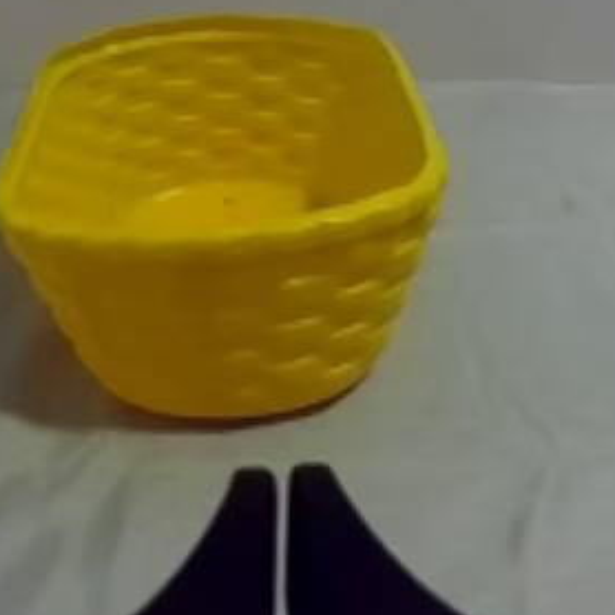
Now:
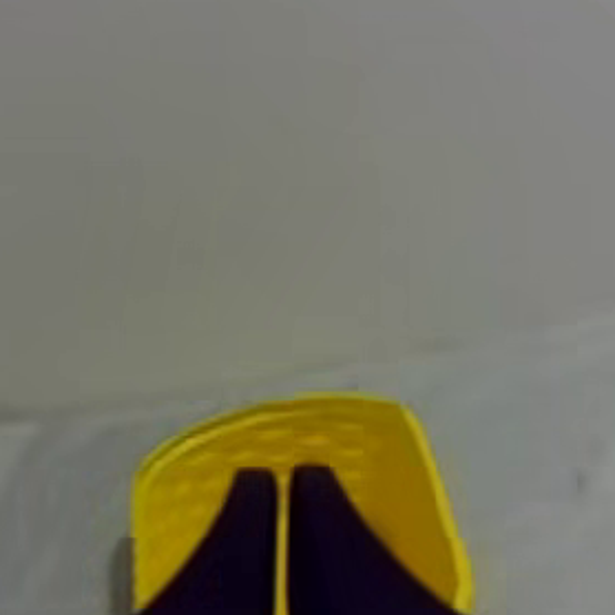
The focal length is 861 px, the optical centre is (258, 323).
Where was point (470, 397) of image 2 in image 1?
[447, 119]
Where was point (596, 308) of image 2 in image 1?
[596, 76]
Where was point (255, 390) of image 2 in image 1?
hidden
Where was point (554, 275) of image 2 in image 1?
[555, 24]
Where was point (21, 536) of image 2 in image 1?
out of view
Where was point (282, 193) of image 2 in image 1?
out of view
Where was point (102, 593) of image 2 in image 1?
out of view
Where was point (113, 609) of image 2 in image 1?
out of view
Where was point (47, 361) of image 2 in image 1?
out of view
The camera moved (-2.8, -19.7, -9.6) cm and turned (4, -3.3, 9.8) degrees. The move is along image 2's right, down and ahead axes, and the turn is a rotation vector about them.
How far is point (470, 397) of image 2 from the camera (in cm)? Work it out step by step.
Same point in image 1: (447, 119)
Lens distortion: too large to triangulate
Depth by eye: about 71.5 cm
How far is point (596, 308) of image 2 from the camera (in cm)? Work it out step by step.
Same point in image 1: (596, 76)
Lens distortion: too large to triangulate
Depth by eye: about 75.6 cm
